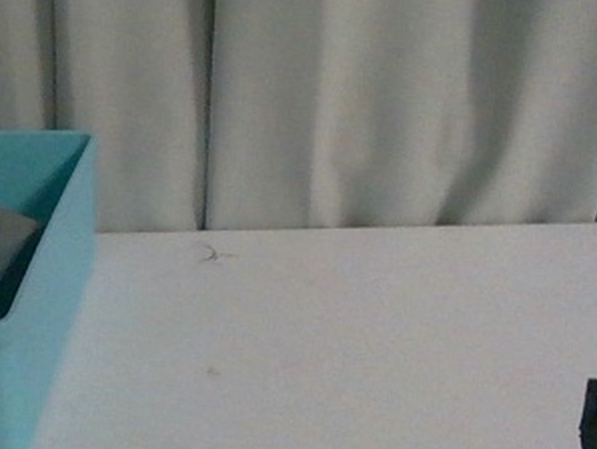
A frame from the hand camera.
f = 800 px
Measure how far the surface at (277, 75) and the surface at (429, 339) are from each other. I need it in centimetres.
21.5 centimetres

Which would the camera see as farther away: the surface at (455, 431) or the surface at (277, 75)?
the surface at (277, 75)

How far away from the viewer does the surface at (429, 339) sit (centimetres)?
55.8 centimetres

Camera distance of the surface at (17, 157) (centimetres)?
57.6 centimetres

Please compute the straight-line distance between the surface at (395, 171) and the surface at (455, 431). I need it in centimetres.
24.4 centimetres

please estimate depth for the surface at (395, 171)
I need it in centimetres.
66.4 centimetres

